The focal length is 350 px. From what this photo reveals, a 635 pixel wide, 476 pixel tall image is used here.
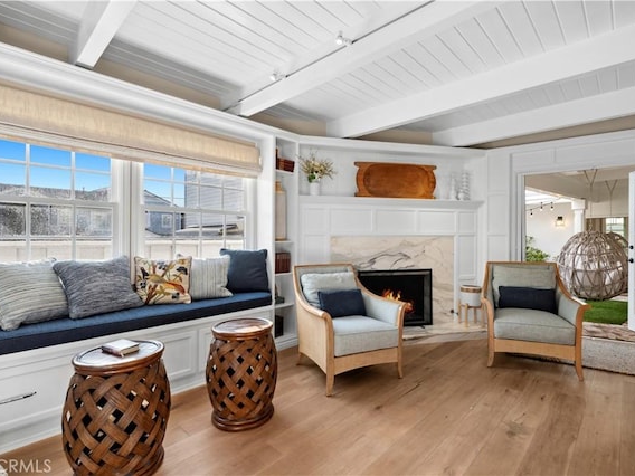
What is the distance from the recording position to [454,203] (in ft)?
14.3

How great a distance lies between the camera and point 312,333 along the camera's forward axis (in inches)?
115

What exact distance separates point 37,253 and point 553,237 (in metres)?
11.4

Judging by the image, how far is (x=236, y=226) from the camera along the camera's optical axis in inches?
149

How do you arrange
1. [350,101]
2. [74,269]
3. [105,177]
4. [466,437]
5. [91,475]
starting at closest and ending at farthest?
[91,475] → [466,437] → [74,269] → [105,177] → [350,101]

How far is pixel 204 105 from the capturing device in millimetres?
3335

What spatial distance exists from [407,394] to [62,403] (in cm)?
227

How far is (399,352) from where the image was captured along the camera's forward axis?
2871 mm

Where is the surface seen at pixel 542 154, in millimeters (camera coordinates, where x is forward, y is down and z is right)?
(4190, -1018, 2758)

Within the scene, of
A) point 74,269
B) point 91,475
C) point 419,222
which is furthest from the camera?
point 419,222

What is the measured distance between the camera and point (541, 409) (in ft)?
7.71

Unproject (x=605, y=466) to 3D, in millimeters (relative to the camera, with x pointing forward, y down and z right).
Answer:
(1772, 1188, 1497)

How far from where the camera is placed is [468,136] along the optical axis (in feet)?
14.1

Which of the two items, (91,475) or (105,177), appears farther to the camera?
(105,177)

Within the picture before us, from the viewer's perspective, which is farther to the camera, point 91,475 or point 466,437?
point 466,437

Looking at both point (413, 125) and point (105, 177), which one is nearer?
point (105, 177)

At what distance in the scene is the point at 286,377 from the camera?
2.96 m

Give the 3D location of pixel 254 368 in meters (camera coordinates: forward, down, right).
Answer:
(2.19, 0.82, -0.39)

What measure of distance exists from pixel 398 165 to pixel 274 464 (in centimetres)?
358

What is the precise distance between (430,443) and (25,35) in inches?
145

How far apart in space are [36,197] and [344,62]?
241 centimetres

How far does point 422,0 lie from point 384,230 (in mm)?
2602

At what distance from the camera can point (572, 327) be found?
2871 mm
